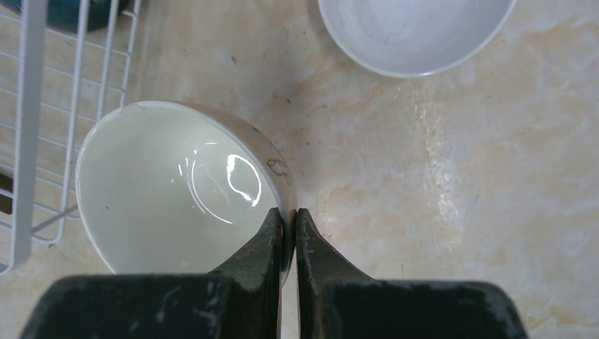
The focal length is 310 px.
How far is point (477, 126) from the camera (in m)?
0.23
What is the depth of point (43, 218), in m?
0.32
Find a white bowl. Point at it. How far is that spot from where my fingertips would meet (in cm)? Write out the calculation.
Where the fingertips would meet: at (291, 213), depth: about 14.9 cm
White bowl: at (417, 28), depth: about 22.0 cm
Forward = object depth - fingertip depth = 22.0 - 14.9 = 7.1 cm
Right of the fingertips: about 8.9 cm
Down from the fingertips: about -12.4 cm
Total distance = sqrt(forward^2 + right^2 + down^2) = sqrt(7.1^2 + 8.9^2 + (-12.4)^2) = 16.8 cm
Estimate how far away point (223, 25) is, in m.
0.24
